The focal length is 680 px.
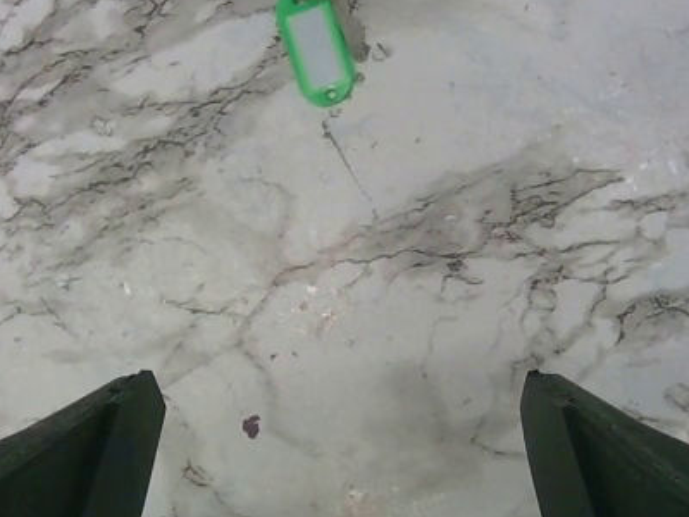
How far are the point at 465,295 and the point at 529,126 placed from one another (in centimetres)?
6.6

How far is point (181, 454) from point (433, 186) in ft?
0.494

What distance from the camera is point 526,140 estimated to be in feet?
0.821

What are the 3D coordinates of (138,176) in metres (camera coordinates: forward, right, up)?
(0.289, -0.086, 0.034)

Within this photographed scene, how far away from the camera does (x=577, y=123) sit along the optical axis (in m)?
0.246

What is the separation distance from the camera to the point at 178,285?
282 millimetres

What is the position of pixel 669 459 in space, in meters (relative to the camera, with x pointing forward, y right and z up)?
(0.089, 0.045, -0.027)

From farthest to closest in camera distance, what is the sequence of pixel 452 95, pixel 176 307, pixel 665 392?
pixel 176 307 > pixel 452 95 > pixel 665 392

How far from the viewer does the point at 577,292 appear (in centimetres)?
24.4

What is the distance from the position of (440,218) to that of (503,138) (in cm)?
3.7

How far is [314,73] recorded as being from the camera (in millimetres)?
269

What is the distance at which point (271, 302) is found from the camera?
0.272 metres

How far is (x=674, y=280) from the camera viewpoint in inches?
9.27

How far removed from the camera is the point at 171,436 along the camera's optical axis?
0.921ft

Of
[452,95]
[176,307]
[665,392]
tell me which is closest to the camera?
[665,392]

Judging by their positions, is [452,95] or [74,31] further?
[74,31]

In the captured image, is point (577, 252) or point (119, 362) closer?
point (577, 252)

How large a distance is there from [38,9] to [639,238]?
0.267 m

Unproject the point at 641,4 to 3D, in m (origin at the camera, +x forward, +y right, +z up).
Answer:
(0.242, 0.106, 0.090)

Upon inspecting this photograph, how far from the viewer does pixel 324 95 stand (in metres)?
0.269

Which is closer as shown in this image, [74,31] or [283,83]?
[283,83]
